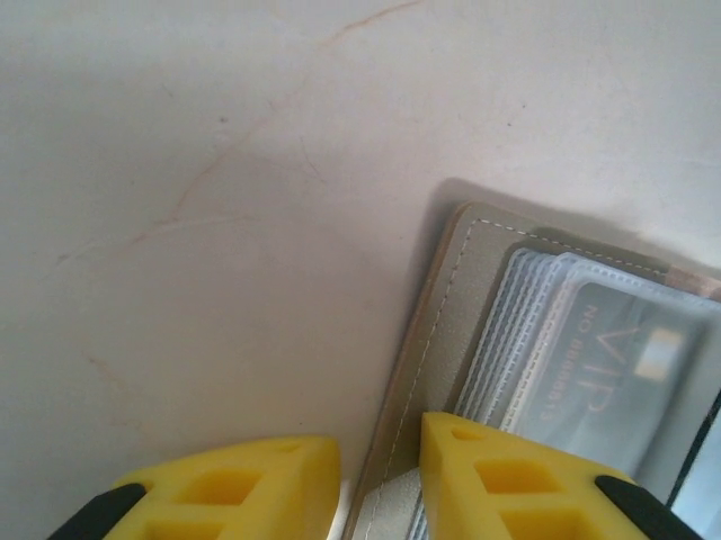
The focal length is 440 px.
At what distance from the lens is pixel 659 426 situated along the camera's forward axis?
10.6cm

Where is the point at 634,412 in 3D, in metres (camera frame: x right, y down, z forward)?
(0.064, 0.033, 0.102)

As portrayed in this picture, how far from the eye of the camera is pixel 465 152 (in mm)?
73

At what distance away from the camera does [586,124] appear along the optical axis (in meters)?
0.081

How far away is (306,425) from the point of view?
7.5 cm

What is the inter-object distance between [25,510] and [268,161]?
0.195 ft

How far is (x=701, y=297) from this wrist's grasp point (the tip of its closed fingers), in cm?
8.4

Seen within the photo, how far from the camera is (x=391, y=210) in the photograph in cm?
7.1

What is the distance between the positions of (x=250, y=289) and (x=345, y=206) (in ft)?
0.062

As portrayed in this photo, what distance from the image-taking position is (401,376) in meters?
0.078

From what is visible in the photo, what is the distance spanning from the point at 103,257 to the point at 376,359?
44mm

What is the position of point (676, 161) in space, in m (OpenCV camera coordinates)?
(0.066, -0.023, 0.092)

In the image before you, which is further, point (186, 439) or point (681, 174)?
point (681, 174)

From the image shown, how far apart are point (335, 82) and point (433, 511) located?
0.074 meters

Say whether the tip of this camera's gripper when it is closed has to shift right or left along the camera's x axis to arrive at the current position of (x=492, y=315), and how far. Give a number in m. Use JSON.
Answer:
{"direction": "right", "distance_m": 0.022}

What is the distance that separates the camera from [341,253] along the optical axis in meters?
0.069

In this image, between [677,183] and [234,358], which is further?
[677,183]

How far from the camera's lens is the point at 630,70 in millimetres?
82

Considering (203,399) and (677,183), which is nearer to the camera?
(203,399)

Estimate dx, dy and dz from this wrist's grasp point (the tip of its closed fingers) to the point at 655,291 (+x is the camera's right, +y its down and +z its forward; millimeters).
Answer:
(62, -30, 2)

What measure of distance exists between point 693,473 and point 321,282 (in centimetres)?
11.0

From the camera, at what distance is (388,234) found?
0.072m

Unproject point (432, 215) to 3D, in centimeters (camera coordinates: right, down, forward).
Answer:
(1.2, -0.9, 7.4)
